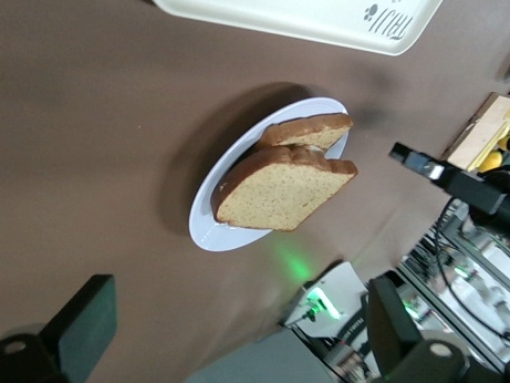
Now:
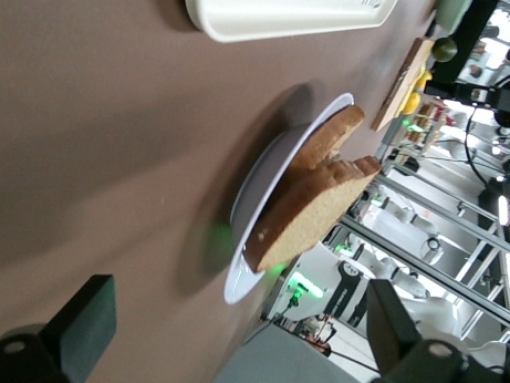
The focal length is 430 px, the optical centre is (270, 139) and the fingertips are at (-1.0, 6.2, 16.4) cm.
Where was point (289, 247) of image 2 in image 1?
[251, 210]
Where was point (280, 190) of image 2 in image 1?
[243, 156]
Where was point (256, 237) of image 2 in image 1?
[218, 189]
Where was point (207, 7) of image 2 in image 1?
out of view
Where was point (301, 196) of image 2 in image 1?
[256, 163]
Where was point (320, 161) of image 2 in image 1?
[285, 142]
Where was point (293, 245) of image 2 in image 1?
[256, 210]
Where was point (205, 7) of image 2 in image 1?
out of view
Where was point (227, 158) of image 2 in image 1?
[204, 119]
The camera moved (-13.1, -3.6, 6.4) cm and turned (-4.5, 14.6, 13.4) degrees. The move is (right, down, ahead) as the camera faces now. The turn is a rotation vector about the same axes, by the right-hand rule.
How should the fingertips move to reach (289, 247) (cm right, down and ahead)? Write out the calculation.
Same point in image 1: (251, 210)
Lens distortion: small
With the camera's turn undone = (251, 210) rotated by (4.5, -14.6, -13.4) degrees = (153, 194)
Disparity in x = 153 - 289 = -136 px
Pixels from centre = 153 - 270 = -117 px
Depth = (focal length * move right - pixels from centre * move ahead) / disparity = (430 * (-13.1) - (-117) * 6.4) / (-136) = (-5633 - (-748.8)) / (-136) = -4884.2 / (-136) = 35.9 cm
Right of the camera = (x - centre x) * depth / focal length = (289 - 270) * 35.9 / 430 = 1.6 cm
Down from the camera = (y - centre y) * depth / focal length = (247 - 139) * 35.9 / 430 = 9.0 cm
Offset = (right, down, depth) - fingertips = (1.6, 9.0, 35.9) - (-1.0, 6.2, 16.4) = (2.6, 2.8, 19.5) cm
Between the fingers? no
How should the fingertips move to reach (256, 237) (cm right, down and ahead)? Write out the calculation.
Same point in image 1: (218, 189)
Lens distortion: small
With the camera's turn undone = (218, 189) rotated by (4.5, -14.6, -13.4) degrees = (113, 182)
Disparity in x = 113 - 256 = -143 px
Pixels from centre = 113 - 270 = -157 px
Depth = (focal length * move right - pixels from centre * move ahead) / disparity = (430 * (-13.1) - (-157) * 6.4) / (-143) = (-5633 - (-1004.8)) / (-143) = -4628.2 / (-143) = 32.4 cm
Right of the camera = (x - centre x) * depth / focal length = (256 - 270) * 32.4 / 430 = -1.1 cm
Down from the camera = (y - centre y) * depth / focal length = (237 - 139) * 32.4 / 430 = 7.4 cm
Offset = (right, down, depth) - fingertips = (-1.1, 7.4, 32.4) - (-1.0, 6.2, 16.4) = (-0.1, 1.2, 16.0) cm
Between the fingers? no
